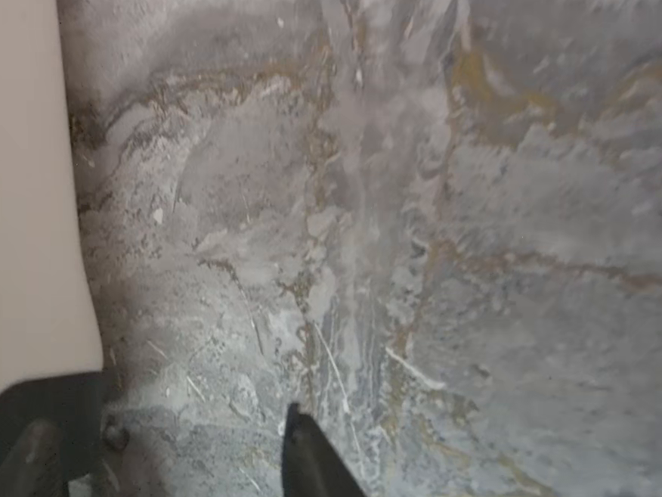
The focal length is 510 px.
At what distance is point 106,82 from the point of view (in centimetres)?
21.2

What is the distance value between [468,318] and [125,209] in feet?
0.431

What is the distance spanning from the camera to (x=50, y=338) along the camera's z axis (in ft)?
0.496

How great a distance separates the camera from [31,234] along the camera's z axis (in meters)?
0.151

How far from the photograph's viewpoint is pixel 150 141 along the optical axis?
0.203 meters

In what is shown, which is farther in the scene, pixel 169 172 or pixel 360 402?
pixel 169 172

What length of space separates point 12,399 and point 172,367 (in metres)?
0.069

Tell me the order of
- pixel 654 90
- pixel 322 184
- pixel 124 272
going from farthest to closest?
pixel 124 272 > pixel 322 184 > pixel 654 90

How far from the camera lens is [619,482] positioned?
0.159 meters

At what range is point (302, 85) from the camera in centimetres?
18.4

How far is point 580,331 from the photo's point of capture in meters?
0.161

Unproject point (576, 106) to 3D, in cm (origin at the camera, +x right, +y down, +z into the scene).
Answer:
(6.3, -3.8, 16.2)

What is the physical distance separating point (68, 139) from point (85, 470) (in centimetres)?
11.7

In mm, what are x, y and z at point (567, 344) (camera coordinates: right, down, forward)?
(56, 21, 162)

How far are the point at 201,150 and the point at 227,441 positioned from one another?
0.328 ft

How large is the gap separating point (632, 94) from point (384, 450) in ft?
0.370

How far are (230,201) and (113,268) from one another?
6.2 cm

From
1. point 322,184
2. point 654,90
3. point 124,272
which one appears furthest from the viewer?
point 124,272

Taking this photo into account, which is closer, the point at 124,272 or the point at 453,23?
the point at 453,23

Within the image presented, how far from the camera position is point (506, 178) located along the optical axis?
0.166 m

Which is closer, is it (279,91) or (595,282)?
(595,282)

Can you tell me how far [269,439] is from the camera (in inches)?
7.23

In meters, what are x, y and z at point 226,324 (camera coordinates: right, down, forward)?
(-0.039, 0.026, 0.190)
